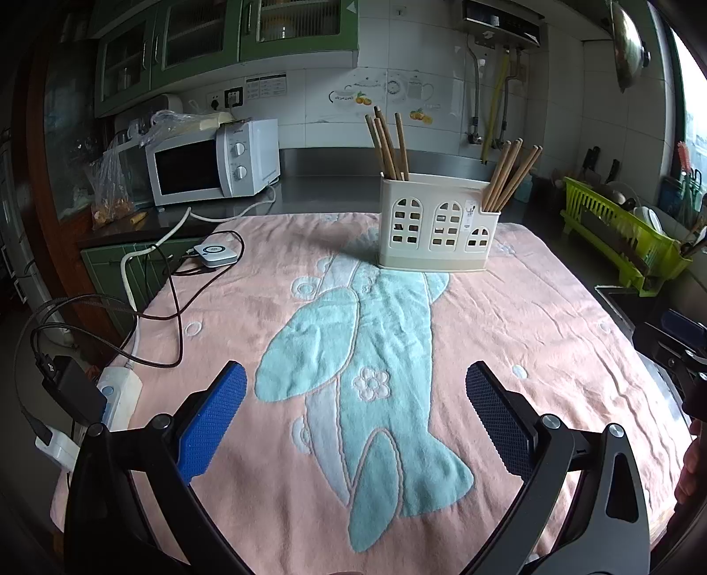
**Distance of point (528, 159) from the lens? Round it.**
29 cm

**Distance of point (312, 235) from the lens? Round it.**
53 cm

**Distance of point (579, 327) from the lens? Round it.**
32 cm

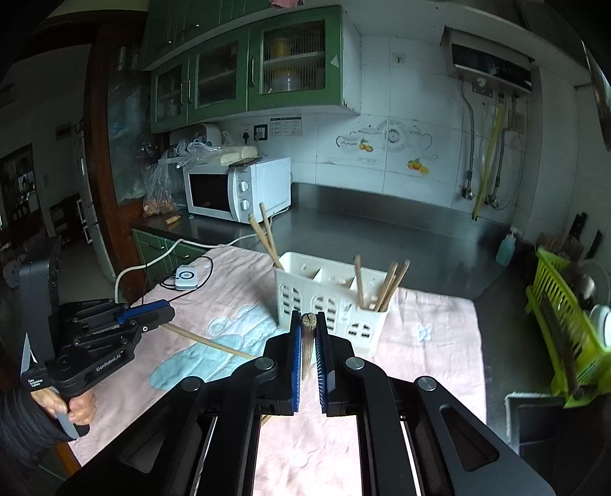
**Distance of point (243, 171) from the lens? Round it.**
82 cm

**Distance of point (288, 172) from the lens? Round it.**
105 cm

**Distance of point (413, 446) from the lens? Round it.**
5 cm

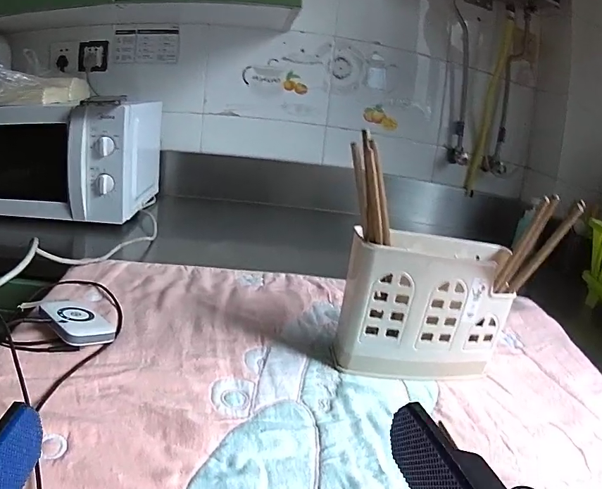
**Distance of point (123, 192) from the lens? Round it.**
79 cm

**Distance of point (331, 442) from the lens? Round it.**
35 cm

**Distance of point (252, 305) from the lens? Round it.**
56 cm

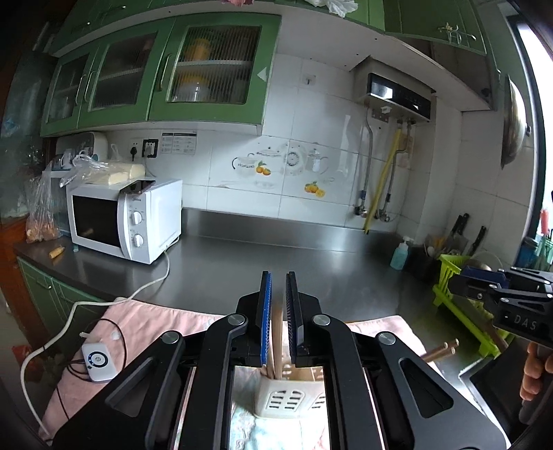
**Distance of point (201, 221) from the lens? Round it.**
94 cm

**Distance of point (438, 178) from the lens? Round it.**
82 cm

**Distance of point (441, 119) from the lens? Round it.**
73 cm

